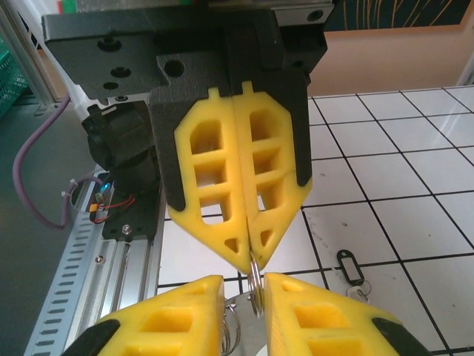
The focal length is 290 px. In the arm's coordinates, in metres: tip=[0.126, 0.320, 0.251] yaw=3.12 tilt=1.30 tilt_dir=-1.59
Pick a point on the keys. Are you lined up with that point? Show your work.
Keys: pixel (348, 264)
Spot straight below the gripper: below the image
Error right in the image ≈ 0.132 m
Error up in the image ≈ 0.150 m
Image right, in the arm's axes = (cos(yaw), sin(yaw)) = (cos(3.12), sin(3.12)) = (-1.000, 0.022)
Image up, in the arm's axes = (-sin(yaw), cos(yaw)) = (-0.022, -1.000)
Move = error right · image right + error up · image up = 0.132 · (-1.000, 0.022) + 0.150 · (-0.022, -1.000) = (-0.135, -0.147) m
Goal = tip + move = (0.126, 0.320) + (-0.135, -0.147) = (-0.009, 0.173) m
Length of the move = √((-0.135)² + (-0.147)²) = 0.200 m
Lined up (within 0.02 m)? 0.200 ≥ 0.02, so no
